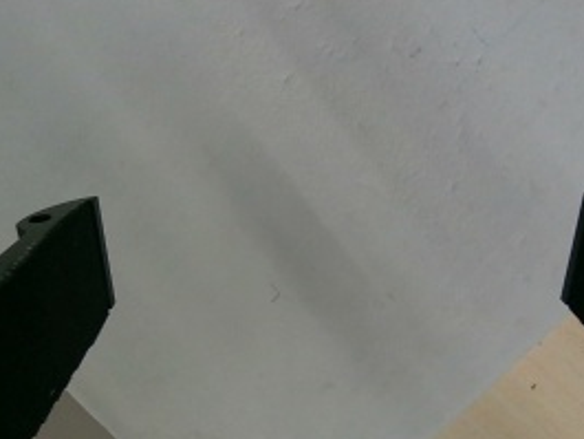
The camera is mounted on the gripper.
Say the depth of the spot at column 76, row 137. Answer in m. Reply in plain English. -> The camera is 0.208 m from the spot at column 76, row 137.
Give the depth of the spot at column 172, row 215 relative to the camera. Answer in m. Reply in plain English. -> Somewhere near 0.213 m.
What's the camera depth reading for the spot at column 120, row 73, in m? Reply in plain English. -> About 0.208 m from the camera.
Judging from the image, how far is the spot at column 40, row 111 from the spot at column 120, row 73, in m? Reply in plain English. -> Best guess: 0.038 m.
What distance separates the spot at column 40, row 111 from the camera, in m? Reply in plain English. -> About 0.206 m.
